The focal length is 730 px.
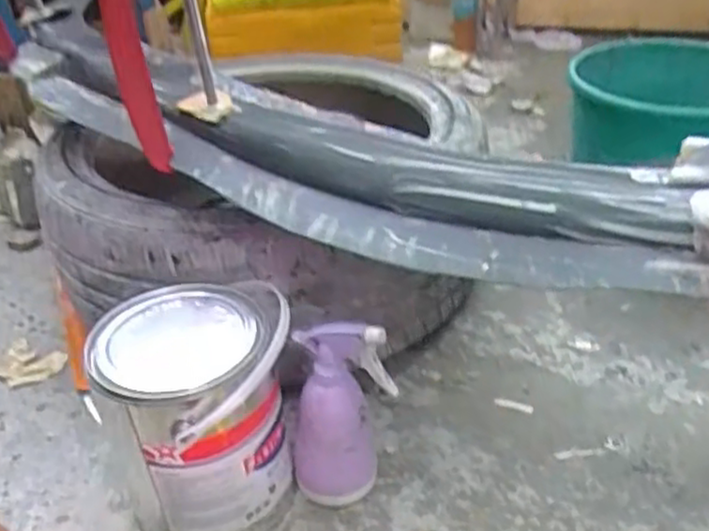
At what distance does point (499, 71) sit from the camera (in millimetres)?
1802

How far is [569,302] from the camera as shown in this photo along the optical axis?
1.027m

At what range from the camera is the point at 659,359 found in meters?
0.901

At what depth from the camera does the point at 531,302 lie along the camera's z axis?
1.025m

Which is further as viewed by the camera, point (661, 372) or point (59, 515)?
point (661, 372)

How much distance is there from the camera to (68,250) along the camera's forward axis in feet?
2.736

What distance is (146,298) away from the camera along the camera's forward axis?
68.9 cm

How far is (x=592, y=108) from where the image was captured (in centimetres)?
101.6

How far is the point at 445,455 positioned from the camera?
30.67 inches

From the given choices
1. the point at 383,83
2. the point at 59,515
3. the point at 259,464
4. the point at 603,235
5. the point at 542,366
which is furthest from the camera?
the point at 383,83

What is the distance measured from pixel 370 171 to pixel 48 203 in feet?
1.406

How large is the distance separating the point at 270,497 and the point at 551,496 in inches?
11.12

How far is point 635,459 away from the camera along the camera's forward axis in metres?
0.765

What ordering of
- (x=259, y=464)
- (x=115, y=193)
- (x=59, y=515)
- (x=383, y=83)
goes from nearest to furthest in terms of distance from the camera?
(x=259, y=464), (x=59, y=515), (x=115, y=193), (x=383, y=83)

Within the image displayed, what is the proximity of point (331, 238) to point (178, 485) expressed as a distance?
0.256 metres

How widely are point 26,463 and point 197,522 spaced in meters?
0.272

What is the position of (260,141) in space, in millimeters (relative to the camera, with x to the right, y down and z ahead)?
(-89, -117, 700)

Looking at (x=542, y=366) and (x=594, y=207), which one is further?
(x=542, y=366)

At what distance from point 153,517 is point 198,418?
0.640ft

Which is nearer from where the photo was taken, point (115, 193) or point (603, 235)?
point (603, 235)

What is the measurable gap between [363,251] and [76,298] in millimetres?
426

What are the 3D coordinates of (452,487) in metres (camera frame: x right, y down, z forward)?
(0.101, 0.230, 0.746)

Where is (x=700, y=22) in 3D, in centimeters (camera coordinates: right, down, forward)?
(96.8, -68.1, 205.8)
